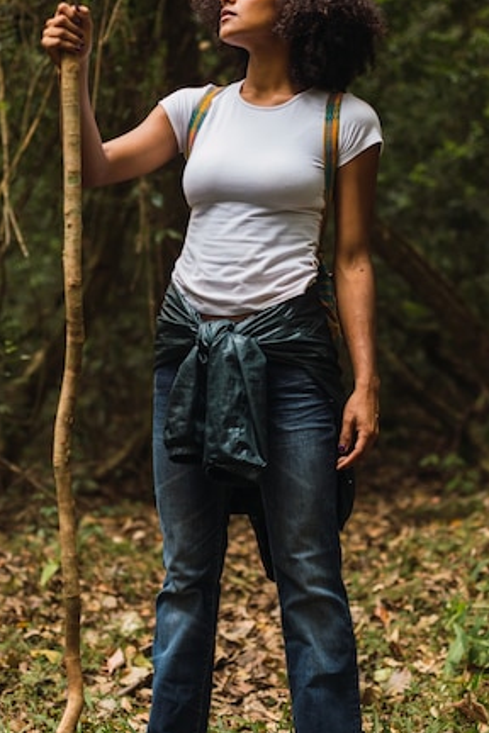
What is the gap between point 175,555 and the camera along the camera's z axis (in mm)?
2957

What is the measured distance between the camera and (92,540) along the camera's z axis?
20.3ft

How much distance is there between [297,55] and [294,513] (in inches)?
46.7

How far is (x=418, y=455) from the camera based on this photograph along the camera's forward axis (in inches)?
357

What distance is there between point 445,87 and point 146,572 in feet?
15.2

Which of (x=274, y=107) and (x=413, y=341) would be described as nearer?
(x=274, y=107)

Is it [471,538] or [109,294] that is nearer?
[471,538]

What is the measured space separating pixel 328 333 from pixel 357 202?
1.13ft

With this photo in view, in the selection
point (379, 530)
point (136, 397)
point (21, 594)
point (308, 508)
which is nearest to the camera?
point (308, 508)

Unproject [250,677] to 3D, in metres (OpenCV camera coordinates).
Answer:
(0.02, 1.15, 4.25)

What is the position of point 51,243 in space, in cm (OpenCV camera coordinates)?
(-126, -80, 747)

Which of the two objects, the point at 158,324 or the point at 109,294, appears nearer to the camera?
the point at 158,324

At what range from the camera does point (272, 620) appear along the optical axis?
498cm

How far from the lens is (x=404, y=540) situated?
6100 millimetres

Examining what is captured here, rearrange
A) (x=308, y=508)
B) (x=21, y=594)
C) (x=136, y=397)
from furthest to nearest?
1. (x=136, y=397)
2. (x=21, y=594)
3. (x=308, y=508)

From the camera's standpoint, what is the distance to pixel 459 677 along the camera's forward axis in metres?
3.94

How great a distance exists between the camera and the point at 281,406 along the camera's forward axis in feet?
9.50

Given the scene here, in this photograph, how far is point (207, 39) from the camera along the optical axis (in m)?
6.02

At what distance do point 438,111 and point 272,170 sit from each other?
6.13 meters

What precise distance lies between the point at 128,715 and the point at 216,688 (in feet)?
1.54

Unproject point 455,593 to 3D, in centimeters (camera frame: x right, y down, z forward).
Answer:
(87, 93, 477)

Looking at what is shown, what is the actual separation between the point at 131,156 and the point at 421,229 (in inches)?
243

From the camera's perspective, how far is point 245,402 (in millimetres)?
2815
